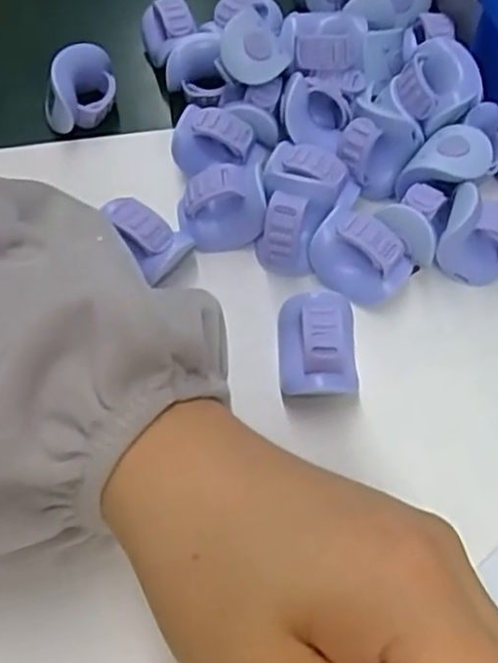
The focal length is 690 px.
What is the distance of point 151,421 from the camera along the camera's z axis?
182 mm

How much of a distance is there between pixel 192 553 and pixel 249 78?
0.212m

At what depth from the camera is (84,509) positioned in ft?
0.616

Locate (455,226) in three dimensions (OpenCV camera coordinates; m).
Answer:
(0.083, -0.042, 0.271)

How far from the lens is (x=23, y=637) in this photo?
229 mm

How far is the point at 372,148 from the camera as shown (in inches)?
11.44

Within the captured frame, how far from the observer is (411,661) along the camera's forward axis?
5.60 inches

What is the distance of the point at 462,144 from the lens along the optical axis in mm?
280

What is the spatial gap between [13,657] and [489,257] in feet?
0.755

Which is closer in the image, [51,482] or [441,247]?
[51,482]

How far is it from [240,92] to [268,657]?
23.3 centimetres

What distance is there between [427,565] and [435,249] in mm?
161

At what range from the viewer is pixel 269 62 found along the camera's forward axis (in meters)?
0.292

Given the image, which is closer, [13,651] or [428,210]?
[13,651]

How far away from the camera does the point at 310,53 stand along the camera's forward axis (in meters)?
0.310

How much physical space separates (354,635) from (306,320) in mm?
130

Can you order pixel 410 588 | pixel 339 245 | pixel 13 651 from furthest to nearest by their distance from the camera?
pixel 339 245
pixel 13 651
pixel 410 588

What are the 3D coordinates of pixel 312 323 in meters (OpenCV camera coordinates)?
(0.024, -0.003, 0.252)

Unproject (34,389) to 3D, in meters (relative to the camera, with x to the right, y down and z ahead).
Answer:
(-0.055, 0.015, 0.180)

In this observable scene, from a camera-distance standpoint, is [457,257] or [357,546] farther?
[457,257]

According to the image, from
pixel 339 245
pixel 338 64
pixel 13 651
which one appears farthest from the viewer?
pixel 338 64

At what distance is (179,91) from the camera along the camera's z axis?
1.116 ft

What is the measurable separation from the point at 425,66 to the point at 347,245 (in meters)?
0.097
